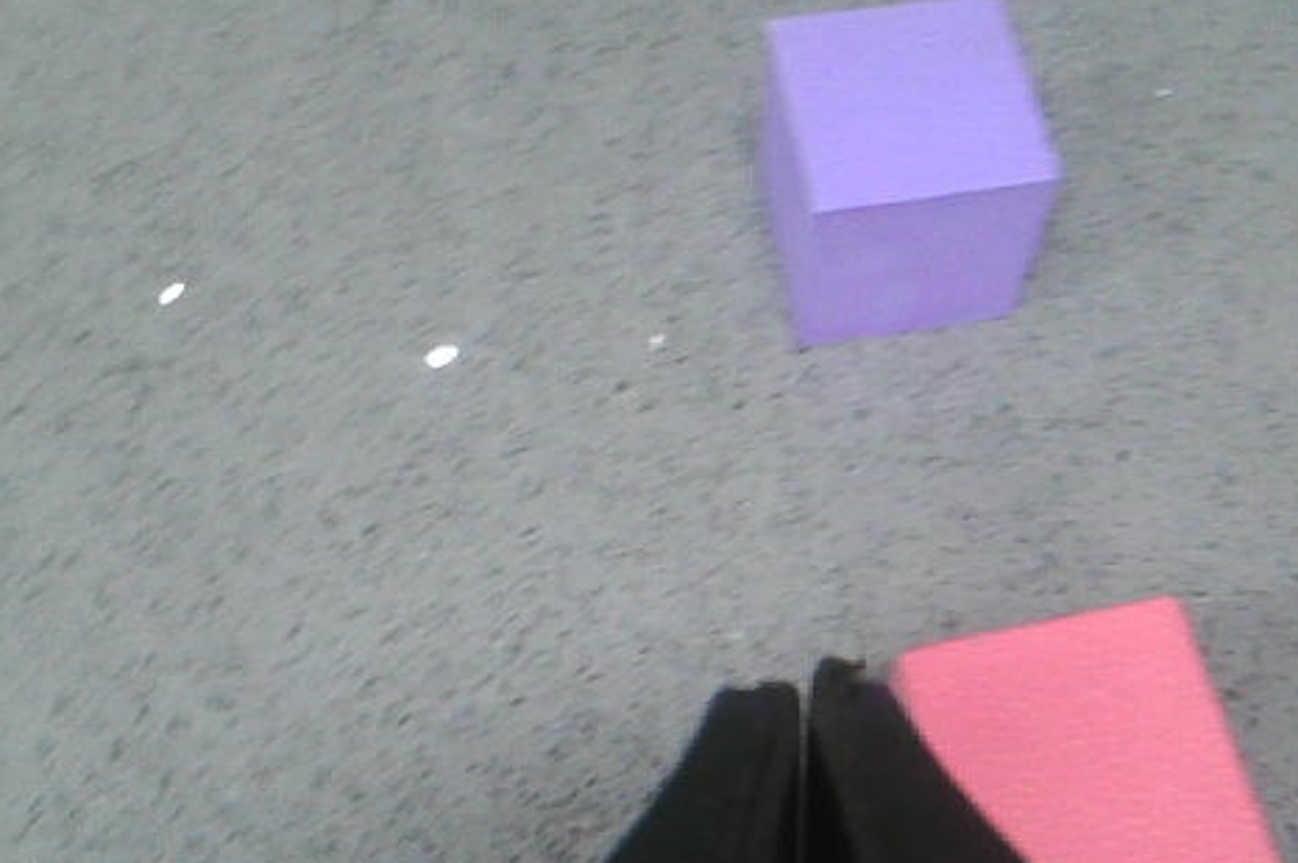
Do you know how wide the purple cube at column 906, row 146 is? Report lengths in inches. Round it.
Maybe 3 in.
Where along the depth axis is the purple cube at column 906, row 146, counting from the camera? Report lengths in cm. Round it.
It's 33 cm away.
